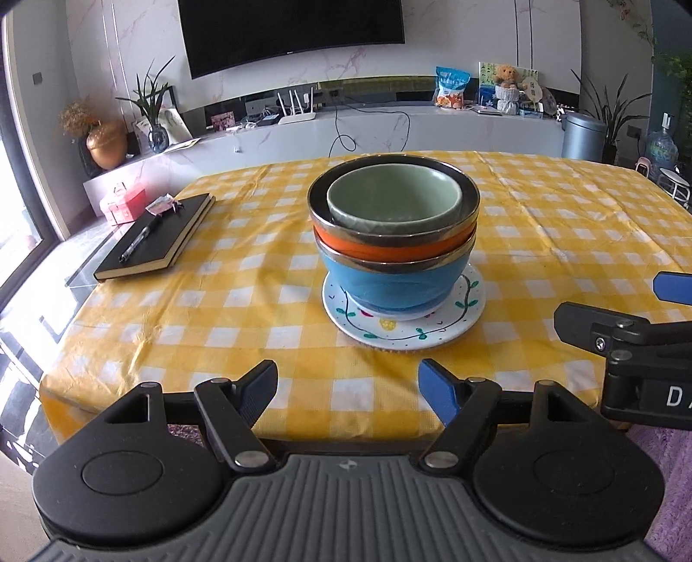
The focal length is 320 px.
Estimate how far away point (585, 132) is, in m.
1.16
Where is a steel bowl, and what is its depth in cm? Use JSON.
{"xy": [320, 215], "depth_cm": 21.0}
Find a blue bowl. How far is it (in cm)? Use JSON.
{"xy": [385, 287], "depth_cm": 21.3}
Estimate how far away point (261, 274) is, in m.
0.34
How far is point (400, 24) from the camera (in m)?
1.21
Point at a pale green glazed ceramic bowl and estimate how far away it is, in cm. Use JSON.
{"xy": [380, 198], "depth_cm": 25.0}
